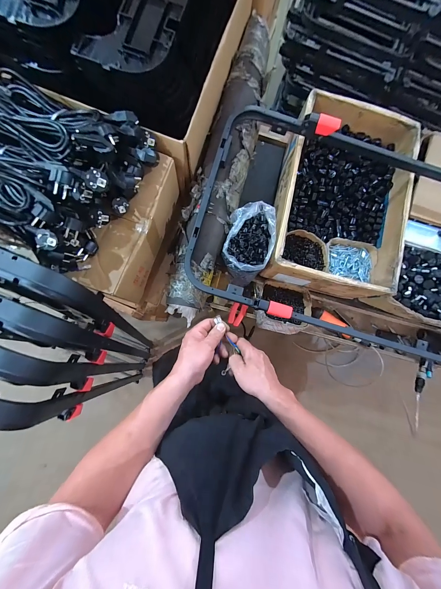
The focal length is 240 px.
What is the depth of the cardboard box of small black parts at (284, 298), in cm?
75.6
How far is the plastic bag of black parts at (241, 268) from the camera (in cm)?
69.4
